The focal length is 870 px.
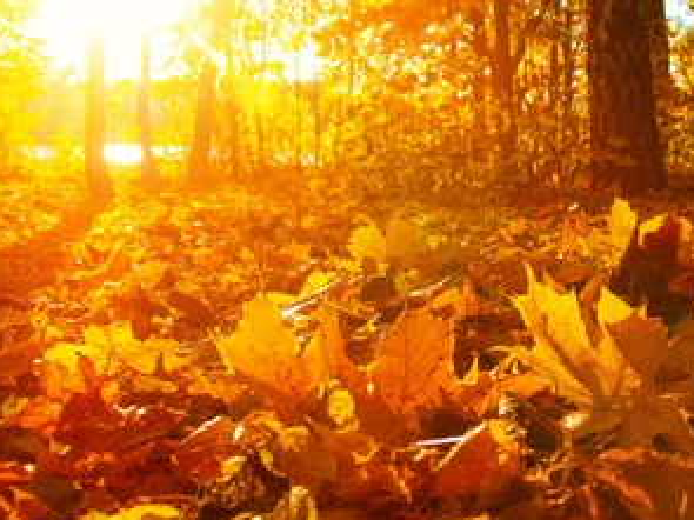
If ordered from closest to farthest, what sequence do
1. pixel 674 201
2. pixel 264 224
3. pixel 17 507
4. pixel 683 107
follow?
1. pixel 17 507
2. pixel 674 201
3. pixel 264 224
4. pixel 683 107

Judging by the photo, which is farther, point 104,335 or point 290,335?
point 104,335

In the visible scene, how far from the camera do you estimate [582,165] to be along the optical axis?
675 cm

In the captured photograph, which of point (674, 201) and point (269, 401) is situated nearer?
point (269, 401)

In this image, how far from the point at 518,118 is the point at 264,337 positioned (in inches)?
289

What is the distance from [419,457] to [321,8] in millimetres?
20257

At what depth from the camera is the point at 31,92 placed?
31.8 metres

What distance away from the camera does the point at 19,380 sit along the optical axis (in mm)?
2043

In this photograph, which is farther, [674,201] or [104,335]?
[674,201]

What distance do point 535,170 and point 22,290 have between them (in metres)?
5.58

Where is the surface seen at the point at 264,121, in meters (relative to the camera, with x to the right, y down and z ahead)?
(-2.06, -3.60, 23.21)

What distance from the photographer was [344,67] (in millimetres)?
18966

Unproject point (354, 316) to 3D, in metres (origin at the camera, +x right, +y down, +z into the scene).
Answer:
(0.02, 0.13, 2.08)

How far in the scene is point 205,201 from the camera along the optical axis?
1066 centimetres

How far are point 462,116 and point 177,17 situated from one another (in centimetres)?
670

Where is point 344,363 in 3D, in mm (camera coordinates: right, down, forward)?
(-1, 142, 1204)

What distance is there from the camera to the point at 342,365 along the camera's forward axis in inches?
47.3

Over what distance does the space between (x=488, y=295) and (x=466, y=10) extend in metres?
12.8

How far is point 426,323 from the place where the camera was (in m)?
1.16

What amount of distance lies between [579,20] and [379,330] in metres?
10.1

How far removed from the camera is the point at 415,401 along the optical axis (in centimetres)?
118

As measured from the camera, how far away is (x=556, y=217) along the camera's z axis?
15.1 feet

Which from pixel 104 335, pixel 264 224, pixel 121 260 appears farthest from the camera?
pixel 264 224
